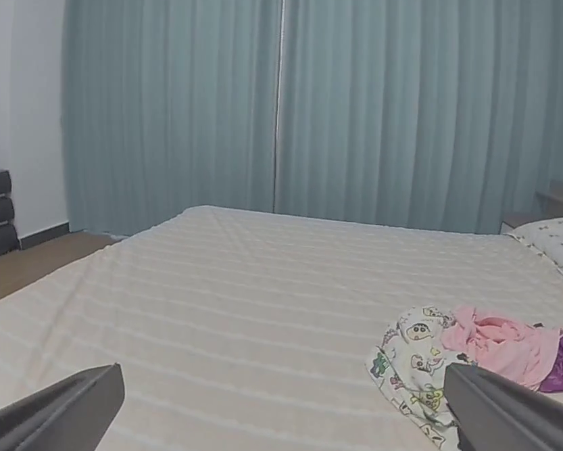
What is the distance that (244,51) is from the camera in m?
1.858

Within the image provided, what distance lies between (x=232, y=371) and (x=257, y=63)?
1715mm

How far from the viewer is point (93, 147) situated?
7.420ft

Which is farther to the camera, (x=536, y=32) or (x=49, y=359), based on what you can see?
(x=536, y=32)

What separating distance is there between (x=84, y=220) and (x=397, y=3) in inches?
100.17

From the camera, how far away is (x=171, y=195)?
221.5 cm

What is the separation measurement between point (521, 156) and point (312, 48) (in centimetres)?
131.5

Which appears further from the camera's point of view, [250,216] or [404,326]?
[250,216]

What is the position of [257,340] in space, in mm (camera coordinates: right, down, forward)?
(-51, 245, 731)

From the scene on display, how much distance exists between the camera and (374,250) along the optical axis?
1293 millimetres

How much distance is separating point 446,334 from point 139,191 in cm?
211.3

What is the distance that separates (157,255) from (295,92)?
1226 mm

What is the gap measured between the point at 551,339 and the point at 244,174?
1.743 meters

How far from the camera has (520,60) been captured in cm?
154.5

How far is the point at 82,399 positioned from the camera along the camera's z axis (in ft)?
0.239

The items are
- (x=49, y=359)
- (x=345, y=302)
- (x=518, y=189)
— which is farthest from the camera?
(x=518, y=189)

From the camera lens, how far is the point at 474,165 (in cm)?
176.8

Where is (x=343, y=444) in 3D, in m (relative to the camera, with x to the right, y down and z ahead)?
(0.091, 0.328, 0.476)

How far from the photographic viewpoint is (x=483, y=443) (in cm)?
7.2

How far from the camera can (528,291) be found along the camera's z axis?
0.949 m

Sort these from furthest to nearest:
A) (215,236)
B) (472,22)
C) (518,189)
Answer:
(518,189)
(472,22)
(215,236)

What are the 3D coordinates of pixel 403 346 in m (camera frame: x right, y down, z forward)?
(0.224, 0.226, 0.618)

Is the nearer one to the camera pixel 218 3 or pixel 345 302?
pixel 345 302
